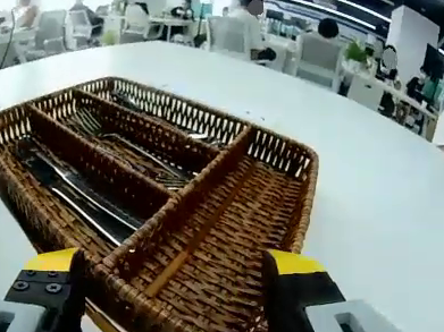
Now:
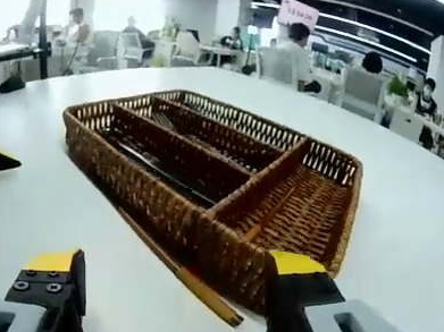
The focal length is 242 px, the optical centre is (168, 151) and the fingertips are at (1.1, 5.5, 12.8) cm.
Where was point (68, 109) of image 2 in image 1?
out of view
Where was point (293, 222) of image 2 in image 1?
[231, 239]
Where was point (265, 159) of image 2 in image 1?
[198, 159]
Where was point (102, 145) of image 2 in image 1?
[4, 170]
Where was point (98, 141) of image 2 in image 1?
[1, 164]
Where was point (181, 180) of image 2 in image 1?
[98, 196]
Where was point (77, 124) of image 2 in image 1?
out of view
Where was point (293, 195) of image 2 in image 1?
[234, 200]
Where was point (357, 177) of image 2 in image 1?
[312, 171]
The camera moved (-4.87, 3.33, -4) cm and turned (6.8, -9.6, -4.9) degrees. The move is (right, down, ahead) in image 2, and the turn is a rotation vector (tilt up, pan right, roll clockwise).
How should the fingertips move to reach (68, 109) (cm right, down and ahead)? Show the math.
Same point in image 1: out of view, so can't triangulate
Estimated depth ≈ 31.1 cm
Right of the camera ≈ -13.8 cm
Down from the camera ≈ -5.9 cm
Offset = (right, down, depth) - fingertips = (-13.8, -5.9, 31.1) - (1.1, 5.5, 12.8) = (-14.9, -11.4, 18.3) cm
Would closing now pinch that exact spot? no
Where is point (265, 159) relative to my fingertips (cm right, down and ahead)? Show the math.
Same point in image 1: (198, 159)
Lens distortion: small
With the camera's turn undone = (198, 159) rotated by (-6.8, 9.6, 4.9) degrees = (239, 193)
Disparity in y = 193 - 159 = 34 px
Pixels from centre = 193 - 151 = 42 px
Depth = (focal length · move down - pixels from centre · move ahead) / disparity = (242 · 3.33 - 42 · (-4)) / 34 = (805.86 - (-168)) / 34 = 973.86 / 34 = 28.6 cm
Right of the camera ≈ 12.1 cm
Down from the camera ≈ 0.9 cm
Offset = (right, down, depth) - fingertips = (12.1, 0.9, 28.6) - (1.1, 5.5, 12.8) = (11.0, -4.6, 15.8) cm
Would closing now pinch that exact spot? no
